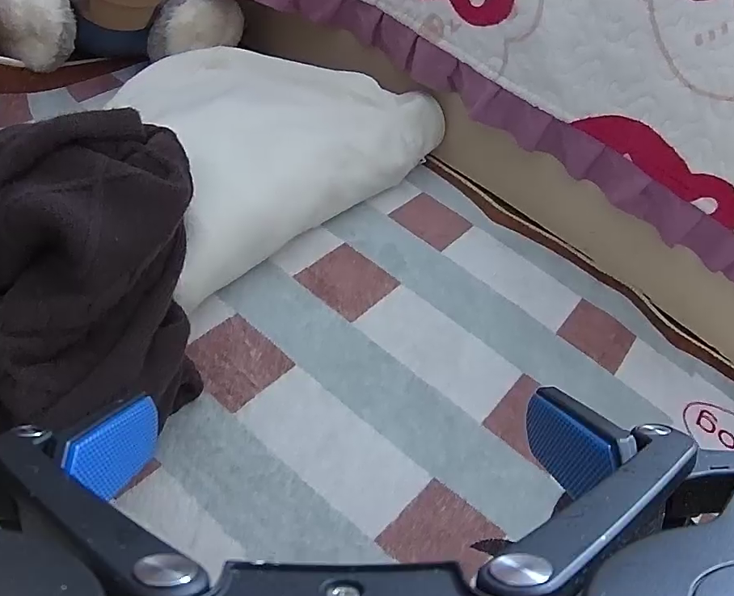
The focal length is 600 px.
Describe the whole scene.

An open gripper with two padded jaws reaches in over a soft, patterned surface. A crumpled dark cloth and a smooth white bundle lie on the left, with part of a fluffy toy-like item behind them. On the right is a quilted white cover with a ruffled edge and printed designs.

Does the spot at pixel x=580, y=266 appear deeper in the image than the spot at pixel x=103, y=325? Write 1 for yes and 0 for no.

1

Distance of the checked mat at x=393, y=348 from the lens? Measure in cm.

It's 47.5 centimeters away.

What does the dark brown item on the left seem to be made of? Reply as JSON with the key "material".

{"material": "fabric"}

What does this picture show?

A gripper's open jaws are seen over a patterned mat with a dark bundle and a white, pillow-like item lying on it.

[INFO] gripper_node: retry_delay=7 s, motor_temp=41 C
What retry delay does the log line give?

The retry delay is 7 s.

